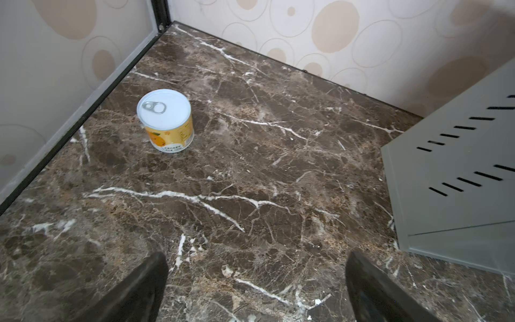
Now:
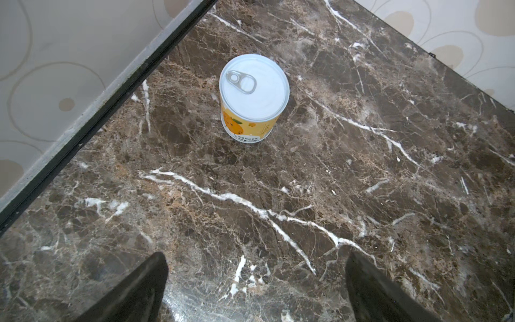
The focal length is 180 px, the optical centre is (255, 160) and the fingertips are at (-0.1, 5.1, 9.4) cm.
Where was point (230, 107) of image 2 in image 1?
[148, 125]
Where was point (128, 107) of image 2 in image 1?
[68, 148]
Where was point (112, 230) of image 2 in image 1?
[61, 244]
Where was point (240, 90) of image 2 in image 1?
[154, 112]
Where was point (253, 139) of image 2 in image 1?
[177, 147]
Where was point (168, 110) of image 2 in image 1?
[104, 143]
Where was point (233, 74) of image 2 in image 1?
[147, 104]
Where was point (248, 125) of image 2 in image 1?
[165, 134]
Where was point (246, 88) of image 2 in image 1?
[158, 110]
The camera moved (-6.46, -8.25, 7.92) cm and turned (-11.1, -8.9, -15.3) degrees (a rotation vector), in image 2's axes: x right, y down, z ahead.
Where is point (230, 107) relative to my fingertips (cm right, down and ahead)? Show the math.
Same point in image 1: (148, 125)
Lens distortion: small
With the camera's turn undone = (148, 125) rotated by (11.1, 8.9, 15.3) degrees = (194, 67)
Shift in y = 67 - 107 = -40 px
Pixels from centre = 67 - 160 = -93 px
Depth = (focal length * move down - pixels from centre * move ahead) / shift = (180 * (-8.25) - (-93) * 7.92) / (-40) = (-1485 - (-736.56)) / (-40) = -748.44 / (-40) = 18.7 cm
Right of the camera ~ -2.6 cm
Down from the camera ~ -5.1 cm
From the fingertips = (right, down, depth) - fingertips = (-2.6, -5.1, 18.7) - (-0.1, 5.1, 9.4) = (-2.5, -10.2, 9.3) cm
Between the fingers? no
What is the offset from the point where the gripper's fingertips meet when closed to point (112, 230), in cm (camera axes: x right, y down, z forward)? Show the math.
Same point in image 1: (61, 244)
Lens distortion: small
With the camera's turn undone = (61, 244) rotated by (11.1, 8.9, 15.3) degrees = (111, 156)
Shift in y = 156 - 230 = -74 px
Pixels from centre = 156 - 160 = -4 px
Depth = (focal length * move down - pixels from centre * move ahead) / shift = (180 * (-8.25) - (-4) * 7.92) / (-74) = (-1485 - (-31.68)) / (-74) = -1453.32 / (-74) = 19.6 cm
Right of the camera ~ -15.6 cm
Down from the camera ~ 7.1 cm
From the fingertips = (right, down, depth) - fingertips = (-15.6, 7.1, 19.6) - (-0.1, 5.1, 9.4) = (-15.5, 2.0, 10.2) cm
Between the fingers? no
